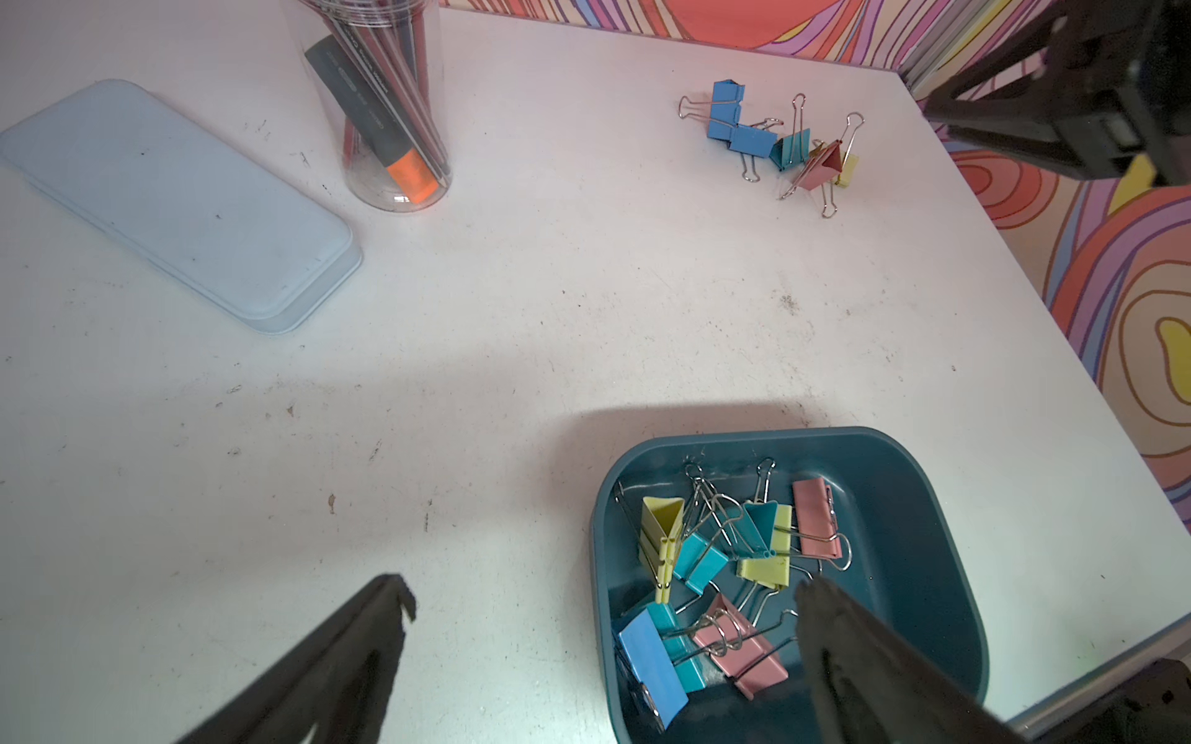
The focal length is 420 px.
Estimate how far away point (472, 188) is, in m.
0.37
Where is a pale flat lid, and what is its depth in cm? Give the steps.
Location: (173, 200)
Endpoints: (142, 257), (219, 138)
Size in pixels = sqrt((219 - 142)^2 + (257 - 138)^2) = 142 px
Physical size: about 9.3 cm
Depth = focal length * physical size / size in pixels = 420 * 9.3 / 142 = 27.5 cm
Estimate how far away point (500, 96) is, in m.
0.42
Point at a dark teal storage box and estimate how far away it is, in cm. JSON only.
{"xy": [902, 454], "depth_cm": 29.3}
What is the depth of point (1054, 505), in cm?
39.6
